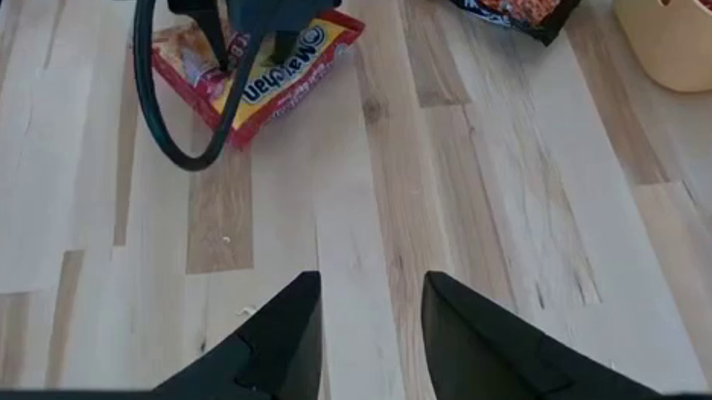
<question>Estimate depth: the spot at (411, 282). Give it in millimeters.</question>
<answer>325mm.</answer>
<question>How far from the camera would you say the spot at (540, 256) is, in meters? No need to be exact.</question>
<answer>0.33m.</answer>
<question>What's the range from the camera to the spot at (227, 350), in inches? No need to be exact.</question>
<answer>3in.</answer>
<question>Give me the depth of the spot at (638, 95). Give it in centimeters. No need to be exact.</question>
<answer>39cm.</answer>
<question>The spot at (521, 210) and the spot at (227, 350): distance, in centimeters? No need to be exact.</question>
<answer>31cm.</answer>
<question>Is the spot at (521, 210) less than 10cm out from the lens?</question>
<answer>No.</answer>
